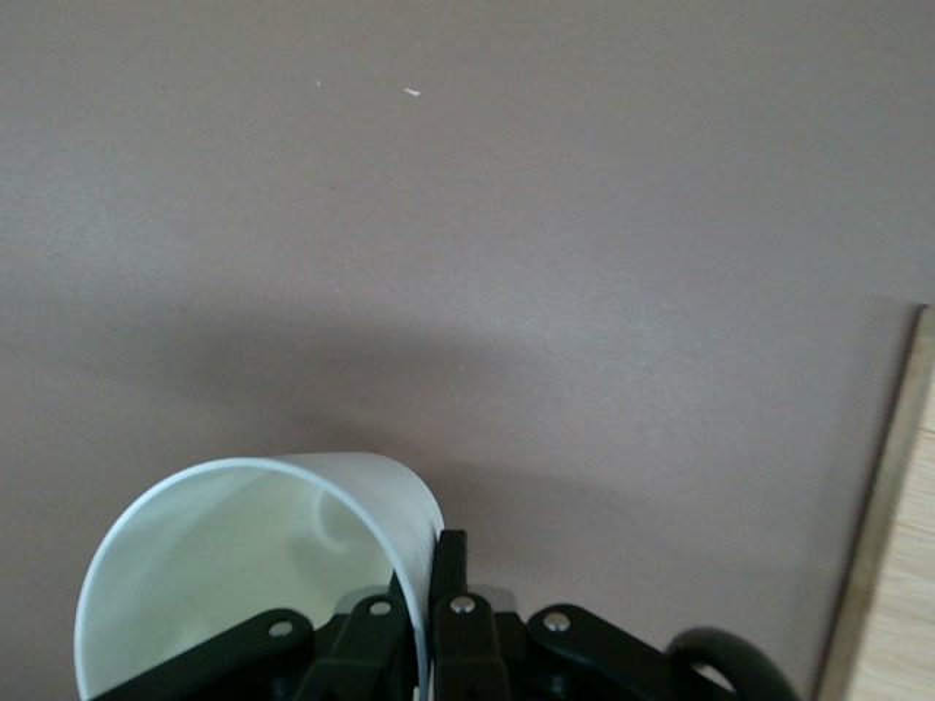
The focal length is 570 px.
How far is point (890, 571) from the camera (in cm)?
21.8
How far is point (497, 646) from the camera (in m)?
0.100
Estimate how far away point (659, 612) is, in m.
0.229
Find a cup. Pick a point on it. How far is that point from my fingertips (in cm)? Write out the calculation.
Where the fingertips would meet: pixel (433, 558), depth: about 16.4 cm
Cup: pixel (235, 539), depth: about 16.0 cm
Forward = object depth - fingertip depth = 16.0 - 16.4 = -0.4 cm
Right of the fingertips: about -5.6 cm
Down from the fingertips: about -0.6 cm
Distance = sqrt(forward^2 + right^2 + down^2) = sqrt((-0.4)^2 + (-5.6)^2 + (-0.6)^2) = 5.6 cm
